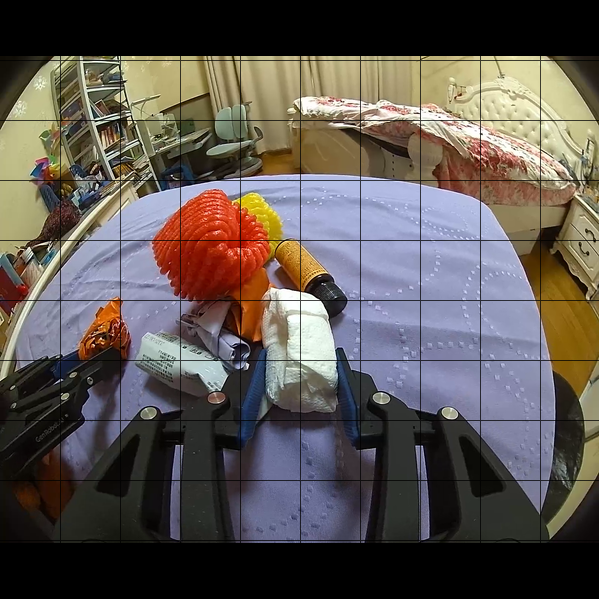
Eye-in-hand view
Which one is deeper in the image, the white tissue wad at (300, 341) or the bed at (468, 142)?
In this photo, of the bed at (468, 142) and the white tissue wad at (300, 341), the more distant one is the bed.

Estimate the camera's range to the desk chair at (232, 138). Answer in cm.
Looking through the camera, the desk chair at (232, 138) is about 188.3 cm away.

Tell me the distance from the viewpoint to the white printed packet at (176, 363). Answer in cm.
Seen from the camera, the white printed packet at (176, 363) lies at a depth of 11.4 cm.

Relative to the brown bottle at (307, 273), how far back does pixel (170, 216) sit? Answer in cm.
Along the optical axis, pixel (170, 216) is offset behind the brown bottle at (307, 273) by 15.1 cm.

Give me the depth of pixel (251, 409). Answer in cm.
The distance from the camera to pixel (251, 409) is 7.8 cm.

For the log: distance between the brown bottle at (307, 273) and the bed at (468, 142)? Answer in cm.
The real-world distance between the brown bottle at (307, 273) and the bed at (468, 142) is approximately 70.8 cm.

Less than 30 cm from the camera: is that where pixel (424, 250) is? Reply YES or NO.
YES

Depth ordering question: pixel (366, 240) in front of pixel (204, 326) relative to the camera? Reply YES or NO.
NO

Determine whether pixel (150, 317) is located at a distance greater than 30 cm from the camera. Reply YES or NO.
NO

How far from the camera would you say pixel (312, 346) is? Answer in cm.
The distance from the camera to pixel (312, 346) is 10.0 cm.

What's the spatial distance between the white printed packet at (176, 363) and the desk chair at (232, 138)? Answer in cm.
The straight-line distance between the white printed packet at (176, 363) and the desk chair at (232, 138) is 250.8 cm.

